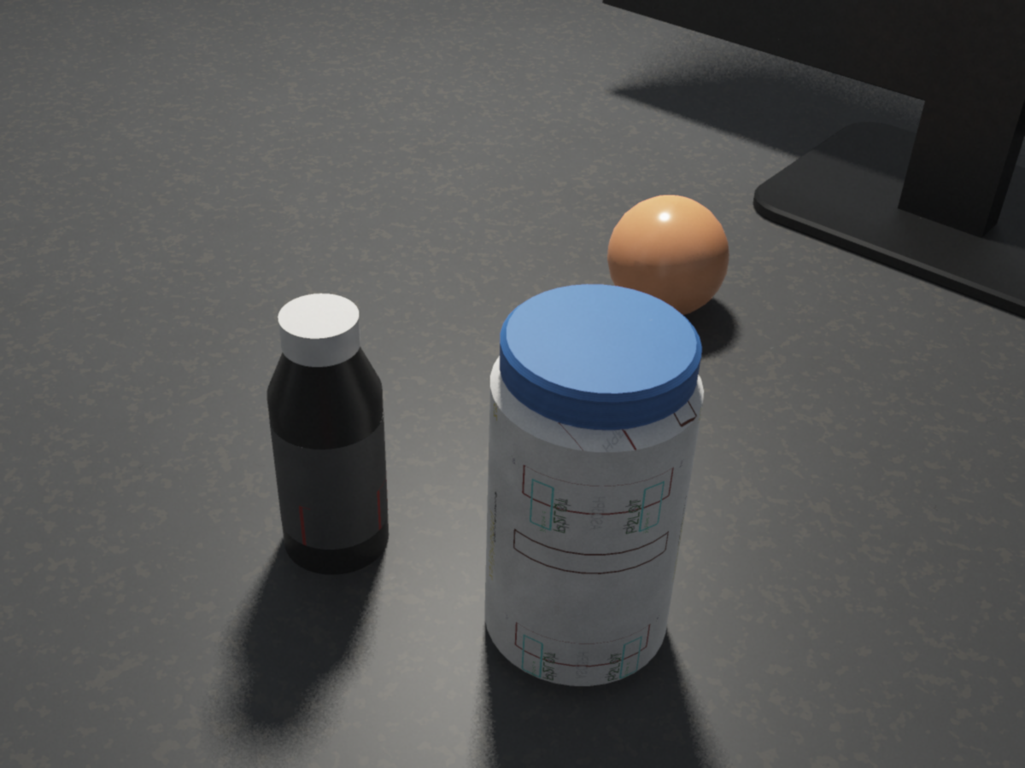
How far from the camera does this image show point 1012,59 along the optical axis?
0.66 meters

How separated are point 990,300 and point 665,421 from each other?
37.2cm

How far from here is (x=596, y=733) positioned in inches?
17.24

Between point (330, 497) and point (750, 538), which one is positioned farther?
point (750, 538)

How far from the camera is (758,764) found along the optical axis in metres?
0.43

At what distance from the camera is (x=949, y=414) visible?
59.8cm

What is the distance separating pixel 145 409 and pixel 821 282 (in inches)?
15.14

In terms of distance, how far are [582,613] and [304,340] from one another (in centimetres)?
14.1

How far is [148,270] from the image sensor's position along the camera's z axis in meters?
0.68

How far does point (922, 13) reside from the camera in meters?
0.71

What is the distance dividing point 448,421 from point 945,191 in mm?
355

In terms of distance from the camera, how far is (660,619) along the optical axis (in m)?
0.45

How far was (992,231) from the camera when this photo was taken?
2.391 feet

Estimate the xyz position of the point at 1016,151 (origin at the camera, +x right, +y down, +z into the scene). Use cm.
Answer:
(29.8, -13.8, 70.2)

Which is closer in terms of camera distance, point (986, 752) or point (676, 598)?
point (986, 752)

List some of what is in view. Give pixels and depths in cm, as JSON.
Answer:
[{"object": "jar", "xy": [588, 480], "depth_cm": 38.5}, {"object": "ball", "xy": [670, 252], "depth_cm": 61.5}]

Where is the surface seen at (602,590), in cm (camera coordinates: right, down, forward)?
(3.2, 7.2, 41.6)

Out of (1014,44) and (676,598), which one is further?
(1014,44)
